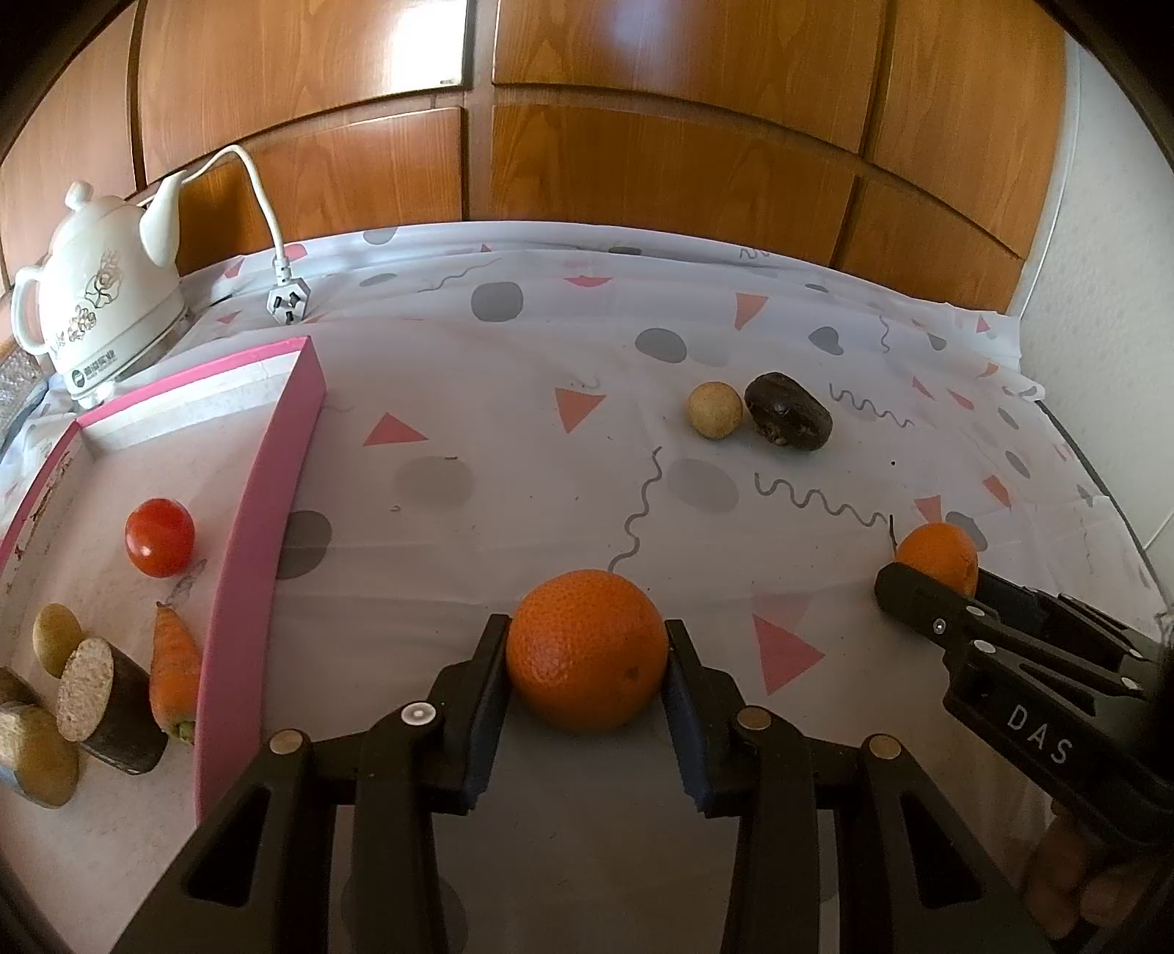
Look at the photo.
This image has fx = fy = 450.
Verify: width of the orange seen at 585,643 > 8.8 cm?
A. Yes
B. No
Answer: B
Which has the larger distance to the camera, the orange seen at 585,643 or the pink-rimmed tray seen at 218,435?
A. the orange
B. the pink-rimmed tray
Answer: B
